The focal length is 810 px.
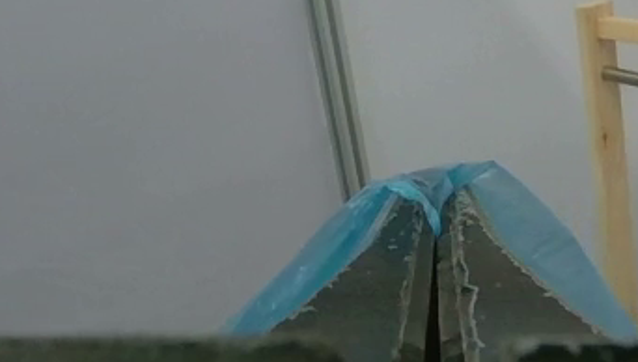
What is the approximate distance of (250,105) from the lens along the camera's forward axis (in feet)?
3.065

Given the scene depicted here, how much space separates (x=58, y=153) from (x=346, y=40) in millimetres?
345

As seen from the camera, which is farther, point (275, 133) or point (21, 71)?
point (275, 133)

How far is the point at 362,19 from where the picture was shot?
92.8 cm

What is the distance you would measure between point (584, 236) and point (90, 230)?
492mm

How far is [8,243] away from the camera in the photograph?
2.635ft

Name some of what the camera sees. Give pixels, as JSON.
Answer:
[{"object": "bag", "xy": [443, 185]}]

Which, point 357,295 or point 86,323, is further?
point 86,323

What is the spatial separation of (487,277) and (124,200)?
31.49 inches

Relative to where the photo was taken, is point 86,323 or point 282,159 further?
point 282,159

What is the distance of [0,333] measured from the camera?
81.4 centimetres

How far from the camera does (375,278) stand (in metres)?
0.095

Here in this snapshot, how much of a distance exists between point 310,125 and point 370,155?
0.084 m

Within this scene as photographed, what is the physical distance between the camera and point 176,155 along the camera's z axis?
0.890 meters

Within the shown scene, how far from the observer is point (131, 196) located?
2.845 feet

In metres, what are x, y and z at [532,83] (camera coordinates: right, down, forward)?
(0.211, -0.096, 0.771)

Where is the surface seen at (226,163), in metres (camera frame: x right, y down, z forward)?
(-0.099, -0.022, 0.930)

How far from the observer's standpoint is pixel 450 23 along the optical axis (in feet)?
2.711
